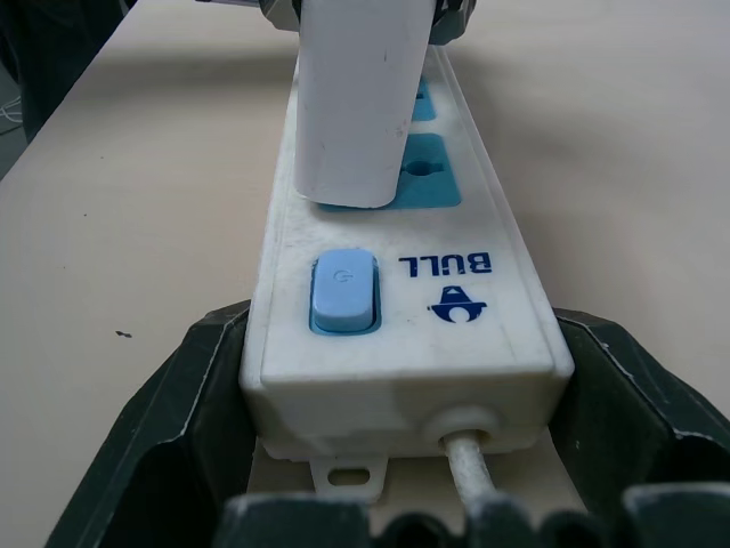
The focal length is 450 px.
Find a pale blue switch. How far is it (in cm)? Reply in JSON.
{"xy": [343, 288], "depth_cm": 7.9}
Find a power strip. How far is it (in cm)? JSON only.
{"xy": [460, 348], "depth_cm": 7.3}
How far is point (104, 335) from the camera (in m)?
0.11
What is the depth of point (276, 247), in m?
0.09
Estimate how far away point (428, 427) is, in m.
0.08
